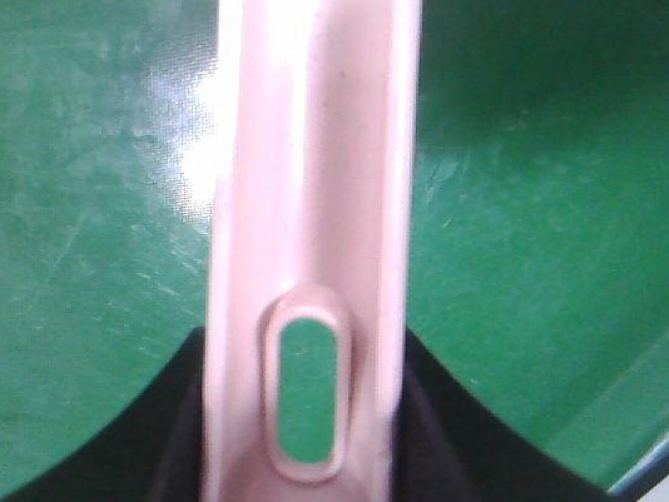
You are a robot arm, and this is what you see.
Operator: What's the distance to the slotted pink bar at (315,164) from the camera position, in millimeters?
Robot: It's 119 mm away.
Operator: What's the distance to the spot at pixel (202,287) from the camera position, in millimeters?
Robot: It's 229 mm away.
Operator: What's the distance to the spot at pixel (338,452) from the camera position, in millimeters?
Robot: It's 109 mm away.
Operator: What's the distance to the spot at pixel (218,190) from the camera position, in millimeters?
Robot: It's 104 mm away.
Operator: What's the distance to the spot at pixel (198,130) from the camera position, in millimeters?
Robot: It's 200 mm away.
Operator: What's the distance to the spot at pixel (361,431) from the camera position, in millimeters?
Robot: It's 82 mm away.
